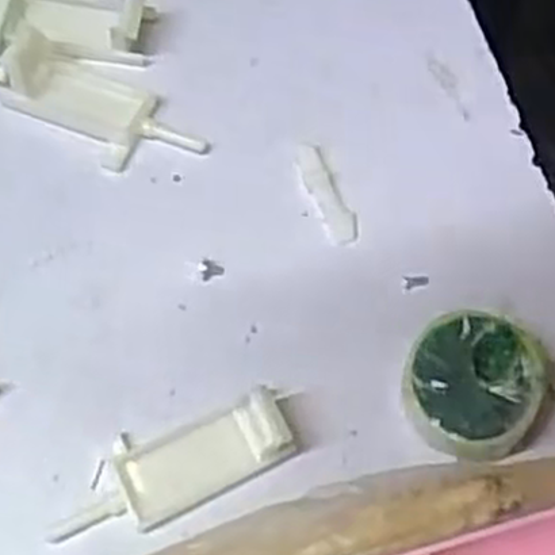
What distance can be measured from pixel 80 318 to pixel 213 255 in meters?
0.038

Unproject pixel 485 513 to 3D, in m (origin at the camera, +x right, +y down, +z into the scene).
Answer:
(0.041, 0.047, 0.217)

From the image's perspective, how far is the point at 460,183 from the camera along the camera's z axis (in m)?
0.298

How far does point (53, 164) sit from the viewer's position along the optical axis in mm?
299

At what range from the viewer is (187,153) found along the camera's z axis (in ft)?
0.984

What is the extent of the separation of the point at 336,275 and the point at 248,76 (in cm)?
6.8

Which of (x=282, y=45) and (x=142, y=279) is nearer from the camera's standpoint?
(x=142, y=279)

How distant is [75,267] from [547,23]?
0.530m

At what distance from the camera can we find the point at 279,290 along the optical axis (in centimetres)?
28.3

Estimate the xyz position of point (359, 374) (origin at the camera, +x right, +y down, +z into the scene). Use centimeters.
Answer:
(2.1, 2.4, 27.3)

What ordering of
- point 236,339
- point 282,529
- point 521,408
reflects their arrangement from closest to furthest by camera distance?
point 282,529 → point 521,408 → point 236,339

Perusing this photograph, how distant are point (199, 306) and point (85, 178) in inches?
1.99

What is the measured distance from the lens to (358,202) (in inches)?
11.57

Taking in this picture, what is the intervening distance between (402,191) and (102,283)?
85 mm

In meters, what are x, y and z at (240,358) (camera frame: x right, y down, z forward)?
(-0.009, 0.020, 0.275)

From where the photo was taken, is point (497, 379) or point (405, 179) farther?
point (405, 179)

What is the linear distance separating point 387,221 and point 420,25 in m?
0.068

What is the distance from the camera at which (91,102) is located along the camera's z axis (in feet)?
1.003

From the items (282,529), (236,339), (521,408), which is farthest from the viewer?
(236,339)

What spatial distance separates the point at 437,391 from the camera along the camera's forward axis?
9.96 inches

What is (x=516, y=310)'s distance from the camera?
280mm

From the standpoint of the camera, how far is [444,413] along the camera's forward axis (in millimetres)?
252
